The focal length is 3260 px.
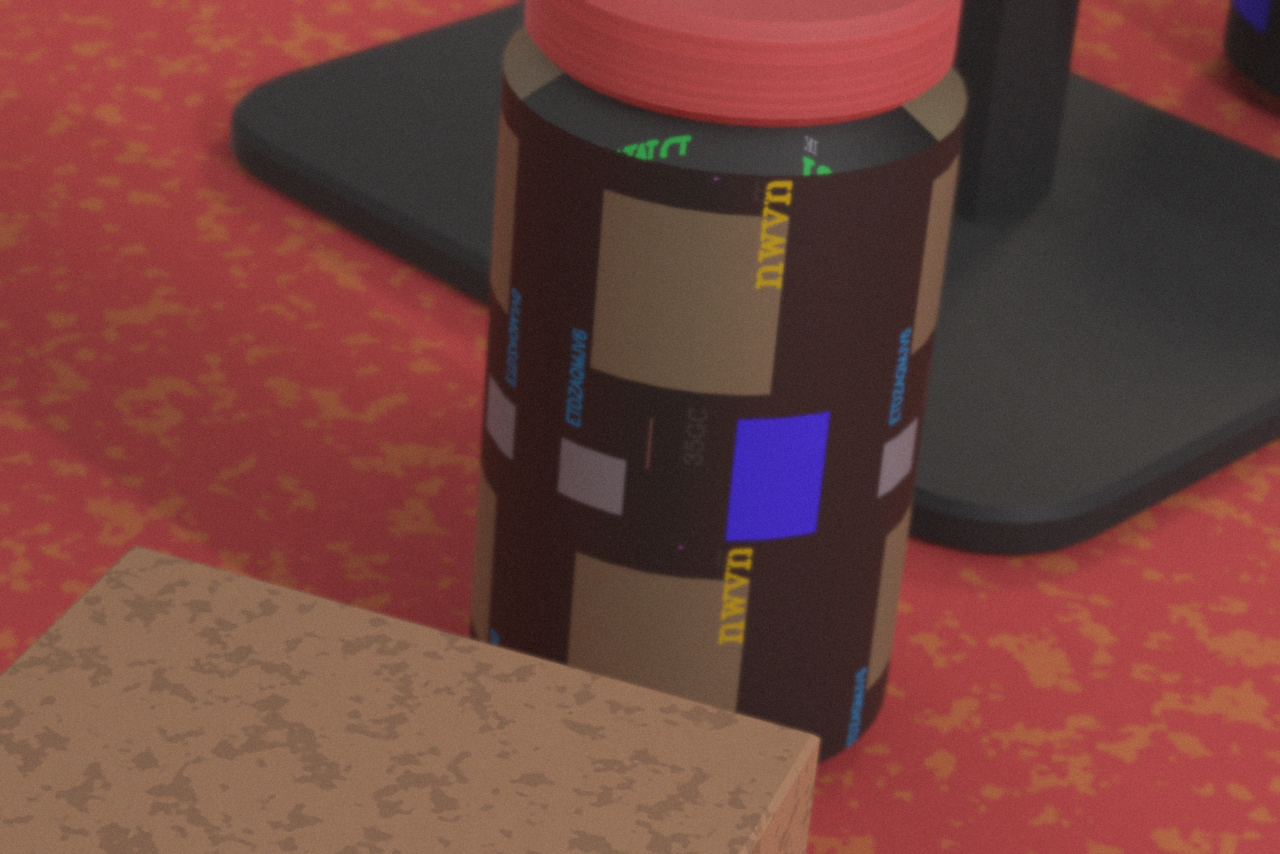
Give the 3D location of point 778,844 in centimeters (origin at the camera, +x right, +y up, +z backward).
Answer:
(1.5, -4.5, -35.3)

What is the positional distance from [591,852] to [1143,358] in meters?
0.287

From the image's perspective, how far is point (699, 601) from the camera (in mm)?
466

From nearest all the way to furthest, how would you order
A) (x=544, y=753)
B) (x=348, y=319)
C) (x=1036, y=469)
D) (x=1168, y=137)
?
1. (x=544, y=753)
2. (x=1036, y=469)
3. (x=348, y=319)
4. (x=1168, y=137)

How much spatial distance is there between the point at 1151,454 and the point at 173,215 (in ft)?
0.663

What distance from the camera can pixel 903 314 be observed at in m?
0.456

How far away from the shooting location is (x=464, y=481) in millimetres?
565

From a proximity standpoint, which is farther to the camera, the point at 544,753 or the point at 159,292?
the point at 159,292

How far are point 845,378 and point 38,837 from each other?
15.8cm

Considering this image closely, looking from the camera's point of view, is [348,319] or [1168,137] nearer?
[348,319]

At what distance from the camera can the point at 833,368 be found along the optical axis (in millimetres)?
451

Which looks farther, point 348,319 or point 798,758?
point 348,319

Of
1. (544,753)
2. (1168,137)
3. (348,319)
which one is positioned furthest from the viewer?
(1168,137)

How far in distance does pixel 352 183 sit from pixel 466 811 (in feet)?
1.029

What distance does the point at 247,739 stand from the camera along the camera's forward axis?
35.1 centimetres

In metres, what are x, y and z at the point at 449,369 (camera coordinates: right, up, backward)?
(-0.035, 0.011, -0.599)

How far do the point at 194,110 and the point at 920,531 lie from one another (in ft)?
0.697

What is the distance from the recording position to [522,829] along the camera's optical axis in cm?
34.1

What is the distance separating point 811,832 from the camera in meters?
0.484

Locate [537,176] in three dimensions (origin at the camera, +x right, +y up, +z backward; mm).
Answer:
(-14, 34, -448)

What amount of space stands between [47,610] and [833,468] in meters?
0.138

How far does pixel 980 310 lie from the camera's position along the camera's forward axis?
24.18 inches

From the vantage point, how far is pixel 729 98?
43.0cm
